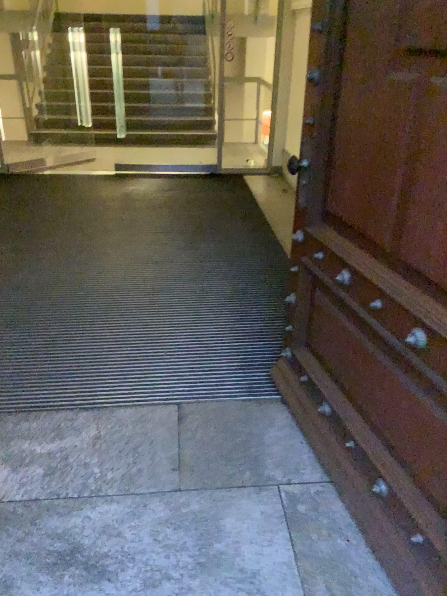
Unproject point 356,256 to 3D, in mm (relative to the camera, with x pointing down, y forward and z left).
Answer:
(-120, 1671, -452)

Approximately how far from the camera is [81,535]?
1.64 metres

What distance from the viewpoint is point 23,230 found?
13.6ft

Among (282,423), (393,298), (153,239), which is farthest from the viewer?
(153,239)

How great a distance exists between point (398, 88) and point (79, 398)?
179 cm

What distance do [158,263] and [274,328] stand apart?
3.81ft

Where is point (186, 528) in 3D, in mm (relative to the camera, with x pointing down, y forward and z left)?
(804, 1677, 123)

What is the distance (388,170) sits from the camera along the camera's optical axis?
1429 millimetres

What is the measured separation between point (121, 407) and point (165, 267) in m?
1.51

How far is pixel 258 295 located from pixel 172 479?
1556 millimetres

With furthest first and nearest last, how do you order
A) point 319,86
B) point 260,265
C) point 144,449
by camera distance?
point 260,265
point 144,449
point 319,86

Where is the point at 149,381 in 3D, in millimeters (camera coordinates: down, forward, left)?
(435, 2381, 354)

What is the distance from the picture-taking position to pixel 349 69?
1.60 meters

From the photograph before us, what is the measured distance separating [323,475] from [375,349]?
23.1 inches

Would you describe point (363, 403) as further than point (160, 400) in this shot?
No

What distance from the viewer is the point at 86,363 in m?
2.51

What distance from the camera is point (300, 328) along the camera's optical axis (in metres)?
2.22

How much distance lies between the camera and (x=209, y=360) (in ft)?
8.36

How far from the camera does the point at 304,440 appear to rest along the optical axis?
2.05 meters

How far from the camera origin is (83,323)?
2859mm

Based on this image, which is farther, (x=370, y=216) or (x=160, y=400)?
(x=160, y=400)

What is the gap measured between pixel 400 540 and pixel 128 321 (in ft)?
6.06

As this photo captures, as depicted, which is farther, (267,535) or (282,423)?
(282,423)
